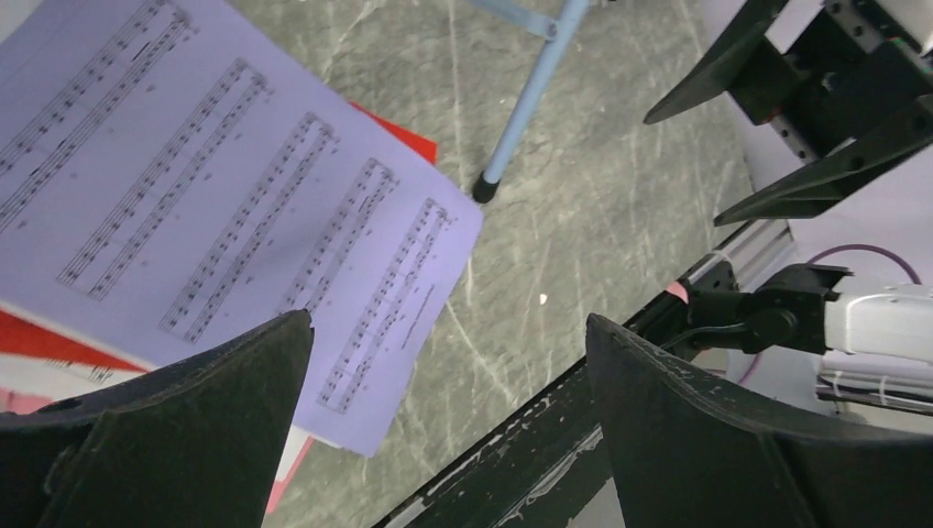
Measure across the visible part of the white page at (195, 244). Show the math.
Physical size ~ 21.4 cm
Endpoints: (148, 360), (277, 48)
Size in pixels = sqrt((277 - 148)**2 + (360 - 48)**2) = 338 px
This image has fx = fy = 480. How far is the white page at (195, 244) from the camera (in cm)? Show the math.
Distance from the camera = focal length * physical size / size in pixels = 480 * 21.4 / 338 = 30.4 cm
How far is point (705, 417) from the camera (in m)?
0.074
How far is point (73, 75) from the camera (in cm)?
25.4
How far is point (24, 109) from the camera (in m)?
0.243
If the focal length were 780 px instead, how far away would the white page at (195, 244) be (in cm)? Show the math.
Distance from the camera = focal length * physical size / size in pixels = 780 * 21.4 / 338 = 49.4 cm
